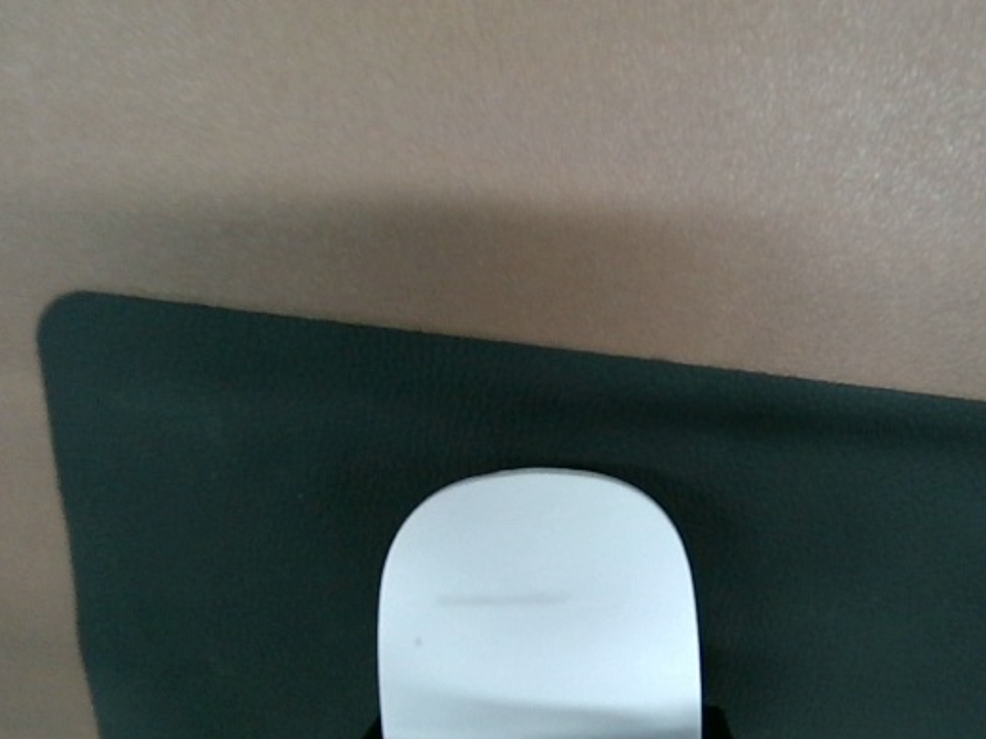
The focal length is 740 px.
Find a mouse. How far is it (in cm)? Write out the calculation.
Position in the image: (539, 664)
Edges: (380, 688), (700, 688)
Size in the image = 700 − 380 = 320 px
Physical size ≈ 6.1 cm
Distance = focal length × physical size ÷ size in the image = 740 × 6.1 ÷ 320 = 14.1 cm
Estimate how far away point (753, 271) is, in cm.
12.9
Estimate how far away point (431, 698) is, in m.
0.139
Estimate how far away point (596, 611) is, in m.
0.138
